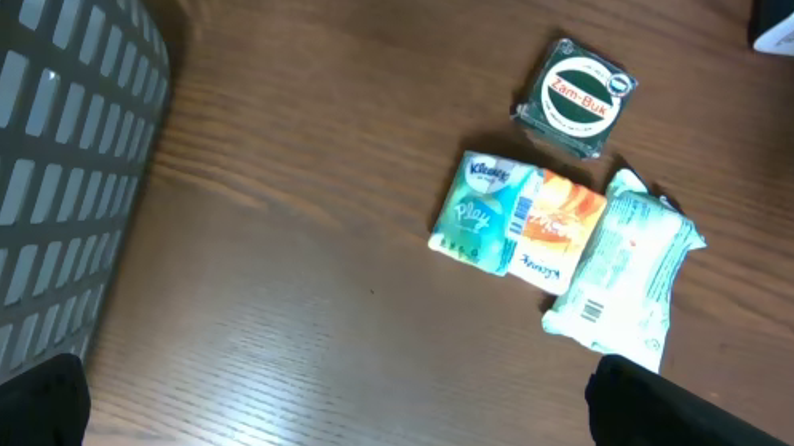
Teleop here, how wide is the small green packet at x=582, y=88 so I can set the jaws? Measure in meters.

0.063

